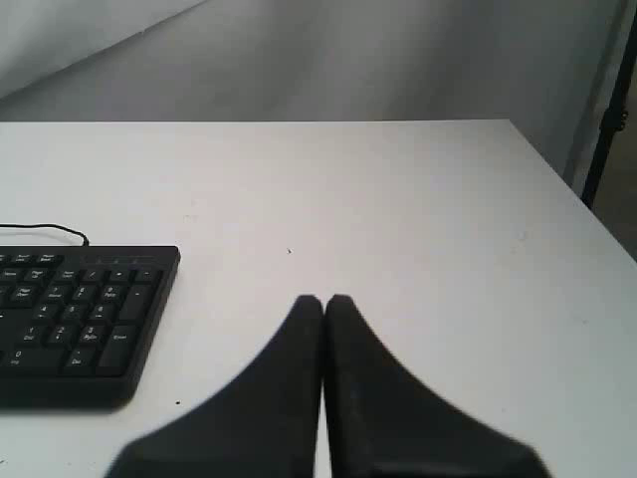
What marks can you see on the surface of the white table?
The white table has a few small dark specks scattered on it.

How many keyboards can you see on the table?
There is one keyboard, partly in view.

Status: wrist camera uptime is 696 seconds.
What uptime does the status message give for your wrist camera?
The wrist camera's uptime is given as 696 seconds.

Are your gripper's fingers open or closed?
The gripper's two fingers look closed, with their tips together.

Say whether the keyboard near column 81, row 319 sits closer to the lens than the dark stand leg near column 610, row 113 does.
Yep.

